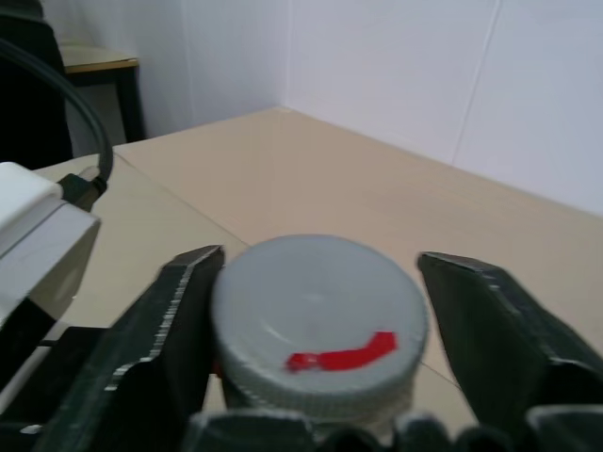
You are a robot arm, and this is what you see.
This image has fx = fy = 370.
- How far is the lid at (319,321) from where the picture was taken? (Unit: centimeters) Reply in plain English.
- Relative to the camera, the lid at (319,321) sits at a depth of 7.0 centimeters.
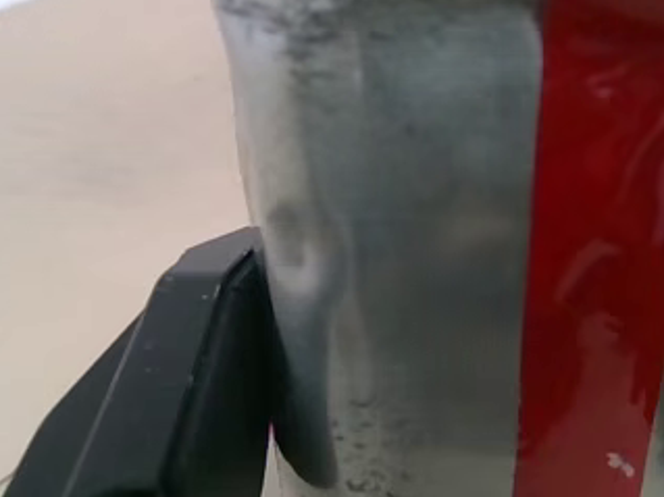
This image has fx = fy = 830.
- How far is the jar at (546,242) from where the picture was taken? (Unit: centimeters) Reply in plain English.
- Relative to the camera, the jar at (546,242) sits at a depth of 5.9 centimeters.
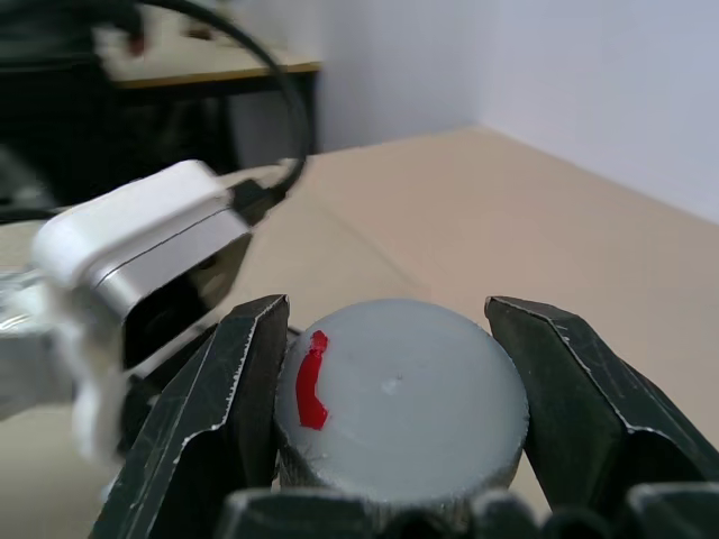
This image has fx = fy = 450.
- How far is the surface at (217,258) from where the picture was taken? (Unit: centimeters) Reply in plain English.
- Relative to the camera, the surface at (217,258) sits at a depth of 12.3 centimeters.
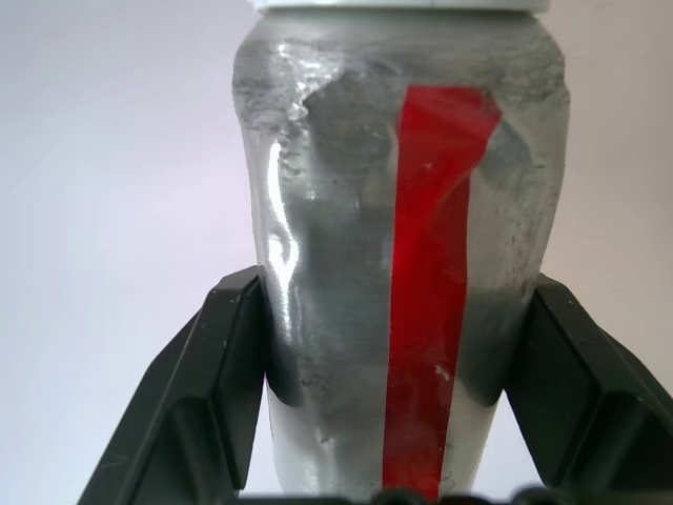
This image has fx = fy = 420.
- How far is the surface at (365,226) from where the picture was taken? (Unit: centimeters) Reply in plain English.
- Relative to the camera, the surface at (365,226) sits at a depth of 6.2 centimeters.
